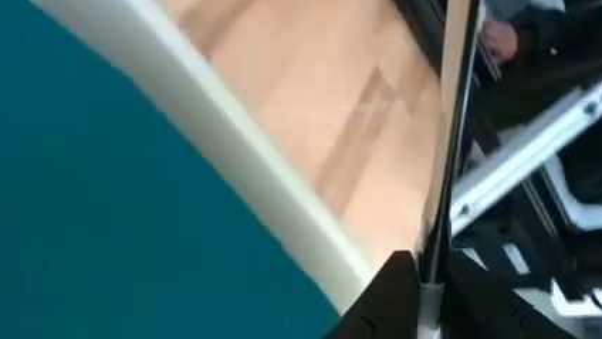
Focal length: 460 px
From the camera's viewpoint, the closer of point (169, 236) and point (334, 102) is point (169, 236).
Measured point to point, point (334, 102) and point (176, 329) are 15.3 cm apart.
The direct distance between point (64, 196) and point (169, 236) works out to 3.5 cm.
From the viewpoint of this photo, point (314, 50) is 26.1 cm away.
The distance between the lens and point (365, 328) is 6.5 cm.
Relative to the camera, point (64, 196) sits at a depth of 14.2 cm.
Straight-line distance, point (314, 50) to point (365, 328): 21.5 cm.
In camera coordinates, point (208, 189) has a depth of 18.1 cm.
